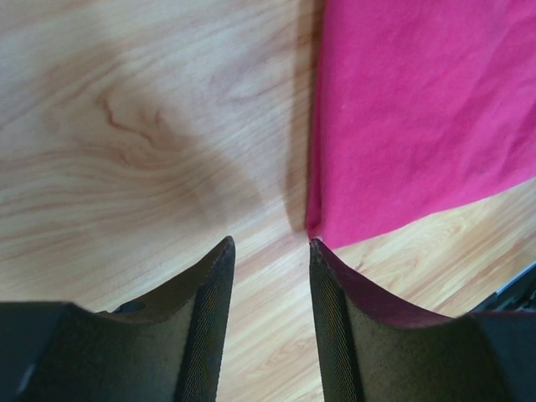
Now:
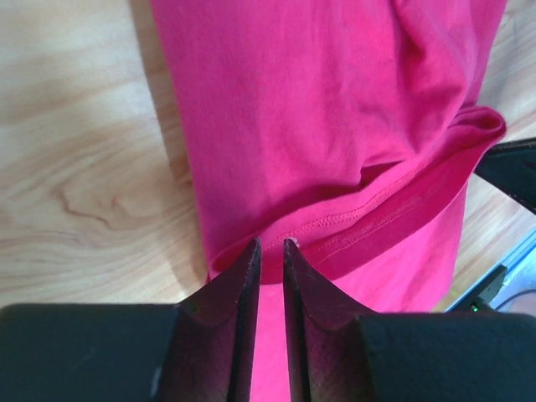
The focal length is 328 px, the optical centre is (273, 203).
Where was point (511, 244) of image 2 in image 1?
out of view
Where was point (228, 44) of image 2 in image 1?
out of view
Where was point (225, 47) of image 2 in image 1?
out of view
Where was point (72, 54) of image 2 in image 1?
out of view
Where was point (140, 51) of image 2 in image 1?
out of view
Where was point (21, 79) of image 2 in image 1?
out of view
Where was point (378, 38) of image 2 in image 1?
out of view
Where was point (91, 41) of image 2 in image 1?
out of view
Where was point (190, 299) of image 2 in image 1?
on the gripper
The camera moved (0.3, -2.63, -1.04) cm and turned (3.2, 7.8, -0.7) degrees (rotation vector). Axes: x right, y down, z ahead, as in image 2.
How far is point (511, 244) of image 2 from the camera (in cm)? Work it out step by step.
Match in image 1: out of view, so can't triangulate
Depth by eye ≈ 49.8 cm
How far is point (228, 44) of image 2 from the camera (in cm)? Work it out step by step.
Match in image 1: out of view, so can't triangulate
Depth by eye ≈ 11.9 cm
